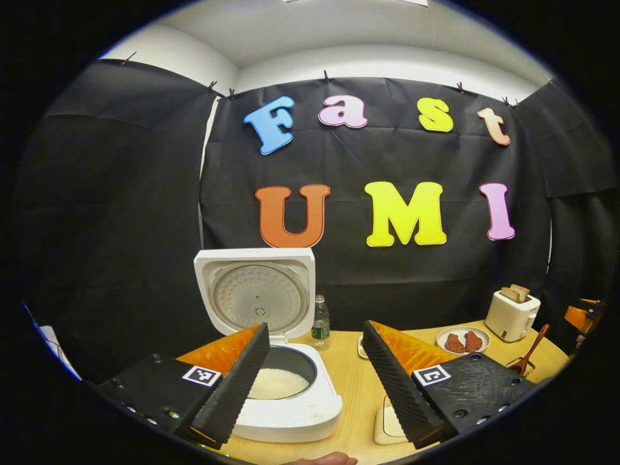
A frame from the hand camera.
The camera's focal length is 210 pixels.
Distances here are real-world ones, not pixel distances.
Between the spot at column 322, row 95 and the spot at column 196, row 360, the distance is 44.4 in.
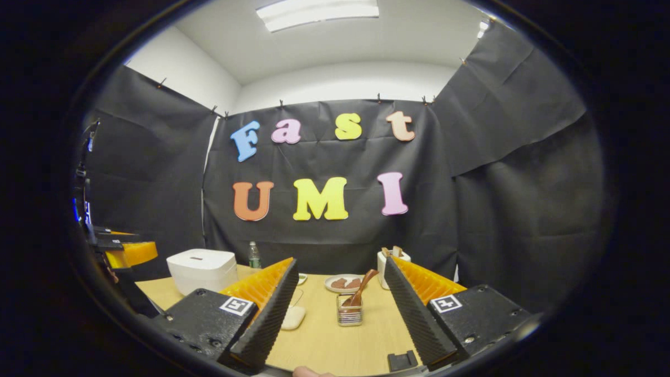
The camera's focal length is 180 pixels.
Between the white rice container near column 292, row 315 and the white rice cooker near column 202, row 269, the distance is 13.3 in.
